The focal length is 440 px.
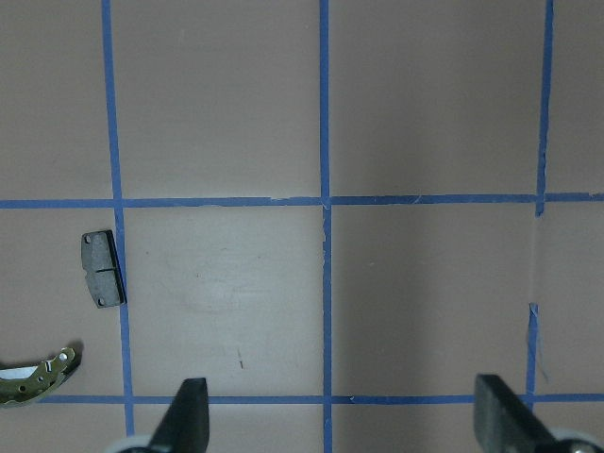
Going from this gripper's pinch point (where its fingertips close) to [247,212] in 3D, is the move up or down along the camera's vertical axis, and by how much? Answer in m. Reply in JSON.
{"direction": "up", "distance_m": 0.075}

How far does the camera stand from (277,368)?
1.711 feet

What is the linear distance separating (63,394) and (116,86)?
1.223 feet

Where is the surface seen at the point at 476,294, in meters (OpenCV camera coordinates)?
(0.199, 0.077, 0.508)

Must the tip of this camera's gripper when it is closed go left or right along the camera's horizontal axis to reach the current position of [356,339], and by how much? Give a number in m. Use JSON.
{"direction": "right", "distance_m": 0.049}

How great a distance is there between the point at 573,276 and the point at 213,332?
16.66 inches

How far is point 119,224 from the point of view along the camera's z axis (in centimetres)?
50.6

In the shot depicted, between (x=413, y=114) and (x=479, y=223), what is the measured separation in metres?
0.144

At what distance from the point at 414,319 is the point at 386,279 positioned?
2.29 inches

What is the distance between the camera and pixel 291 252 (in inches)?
19.93

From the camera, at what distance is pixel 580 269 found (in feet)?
1.649

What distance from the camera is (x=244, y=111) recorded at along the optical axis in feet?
1.606

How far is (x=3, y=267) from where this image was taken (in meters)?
0.514

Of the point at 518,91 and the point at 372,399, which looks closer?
the point at 518,91

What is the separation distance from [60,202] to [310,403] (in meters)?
0.376

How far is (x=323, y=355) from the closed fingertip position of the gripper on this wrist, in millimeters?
370

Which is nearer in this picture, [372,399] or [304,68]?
[304,68]

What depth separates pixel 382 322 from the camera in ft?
1.684

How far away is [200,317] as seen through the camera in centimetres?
51.7

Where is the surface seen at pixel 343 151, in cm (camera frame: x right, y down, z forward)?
(4.3, -8.6, 49.2)

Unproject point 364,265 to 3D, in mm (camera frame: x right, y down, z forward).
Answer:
(70, 43, 506)

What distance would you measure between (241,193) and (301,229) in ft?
0.263

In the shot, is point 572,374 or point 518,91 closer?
point 518,91

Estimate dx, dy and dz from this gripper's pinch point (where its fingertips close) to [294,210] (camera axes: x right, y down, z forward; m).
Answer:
(-0.023, -0.077, 0.340)

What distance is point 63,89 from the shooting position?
0.490 meters
